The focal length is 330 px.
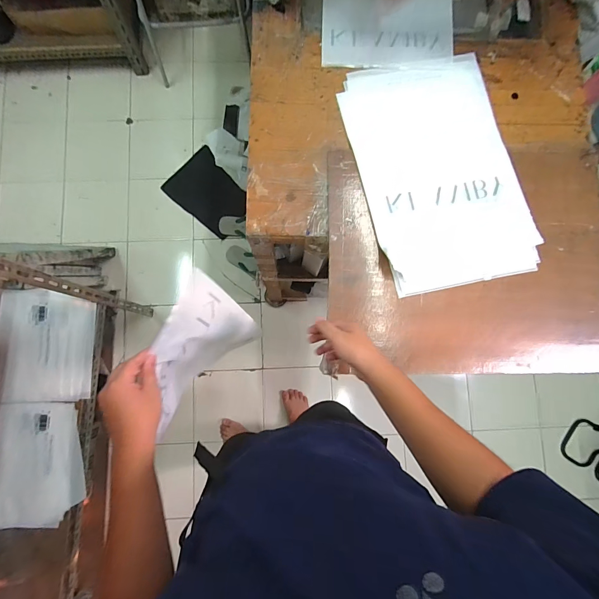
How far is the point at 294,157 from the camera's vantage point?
733mm

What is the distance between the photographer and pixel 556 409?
58.69 inches

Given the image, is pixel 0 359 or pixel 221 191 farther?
pixel 221 191

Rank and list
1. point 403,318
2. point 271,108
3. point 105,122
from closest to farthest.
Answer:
point 403,318 < point 271,108 < point 105,122

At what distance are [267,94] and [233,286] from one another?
925mm

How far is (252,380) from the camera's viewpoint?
57.41 inches

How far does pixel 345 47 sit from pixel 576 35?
1.784ft

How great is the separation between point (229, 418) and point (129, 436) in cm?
106.5

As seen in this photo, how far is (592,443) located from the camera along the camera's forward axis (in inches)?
57.48

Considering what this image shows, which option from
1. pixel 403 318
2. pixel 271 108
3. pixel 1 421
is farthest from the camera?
pixel 1 421

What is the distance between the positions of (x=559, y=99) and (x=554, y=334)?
0.54 m

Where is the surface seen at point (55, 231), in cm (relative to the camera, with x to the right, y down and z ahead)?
(-114.8, -31.4, 156.2)

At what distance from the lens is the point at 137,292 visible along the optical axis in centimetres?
153.2

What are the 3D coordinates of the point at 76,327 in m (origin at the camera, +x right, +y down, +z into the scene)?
(-0.710, 0.093, 1.046)

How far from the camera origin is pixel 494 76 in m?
0.79

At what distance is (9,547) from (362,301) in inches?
50.82

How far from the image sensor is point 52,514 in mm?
966

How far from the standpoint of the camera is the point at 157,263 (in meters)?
1.55

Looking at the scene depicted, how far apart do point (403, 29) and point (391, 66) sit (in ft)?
0.31

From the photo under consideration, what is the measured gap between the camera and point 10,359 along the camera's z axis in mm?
1020

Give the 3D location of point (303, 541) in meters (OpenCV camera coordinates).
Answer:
(0.003, 0.198, 0.261)

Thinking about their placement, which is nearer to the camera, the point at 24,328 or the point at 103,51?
the point at 24,328

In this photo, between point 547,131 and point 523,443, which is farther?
point 523,443
